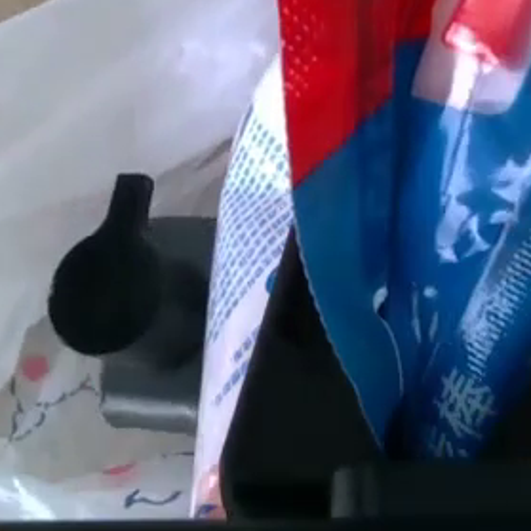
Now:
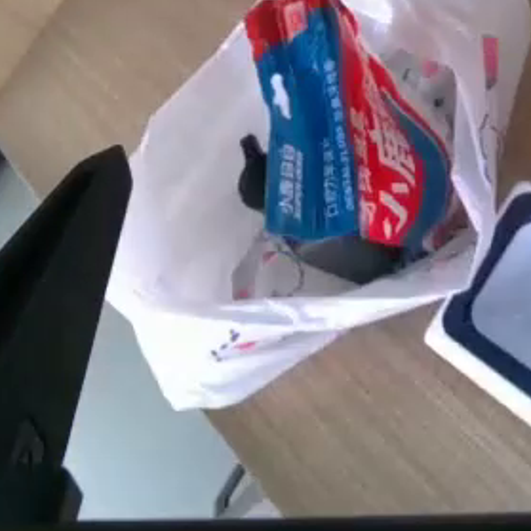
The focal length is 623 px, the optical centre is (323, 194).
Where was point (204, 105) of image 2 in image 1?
[73, 48]
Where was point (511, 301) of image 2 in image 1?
out of view
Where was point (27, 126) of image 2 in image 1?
out of view
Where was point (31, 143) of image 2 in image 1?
out of view
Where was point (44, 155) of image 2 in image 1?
out of view
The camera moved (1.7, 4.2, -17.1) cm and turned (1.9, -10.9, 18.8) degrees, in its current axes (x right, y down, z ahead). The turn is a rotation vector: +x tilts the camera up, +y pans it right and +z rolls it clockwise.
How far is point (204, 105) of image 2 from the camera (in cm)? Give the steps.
Same point in image 1: (73, 48)
Lens distortion: small
Corrected for the turn = (73, 48) rotated by (-1.9, 10.9, -18.8) degrees = (174, 141)
Shift in y = 141 - 105 = 36 px
Pixels from centre = 141 - 194 = -53 px
Depth = (focal length × move down - pixels from centre × move ahead) / shift = (623 × 4.2 - (-53) × (-17.1)) / 36 = (2616.6 - 906.3) / 36 = 1710.3 / 36 = 47.5 cm
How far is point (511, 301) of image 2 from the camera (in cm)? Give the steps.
Same point in image 1: out of view, so can't triangulate
Depth ≈ 34.1 cm
